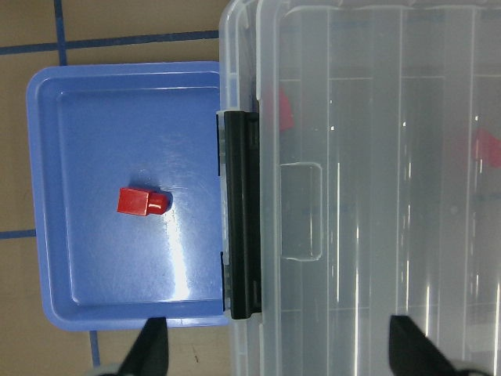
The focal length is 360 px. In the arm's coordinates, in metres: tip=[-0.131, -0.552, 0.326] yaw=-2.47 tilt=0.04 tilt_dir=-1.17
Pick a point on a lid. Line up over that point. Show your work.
Lid: pixel (112, 127)
Spot straight below the gripper: (259, 215)
Error right in the picture ≈ -0.190 m
Error up in the picture ≈ 0.119 m
Picture right, in the arm's axes = (cos(yaw), sin(yaw)) = (cos(-2.47), sin(-2.47)) = (-0.783, -0.622)
Picture up, in the arm's axes = (-sin(yaw), cos(yaw)) = (0.622, -0.783)
Move = error right · picture right + error up · picture up = -0.190 · (-0.783, -0.622) + 0.119 · (0.622, -0.783) = (0.223, 0.025) m
New position = tip + move = (-0.131, -0.552) + (0.223, 0.025) = (0.092, -0.527) m
Length of the move = √(0.223² + 0.025²) = 0.224 m
Lined up before the move (within 0.02 m)? 0.224 ≥ 0.02, so no
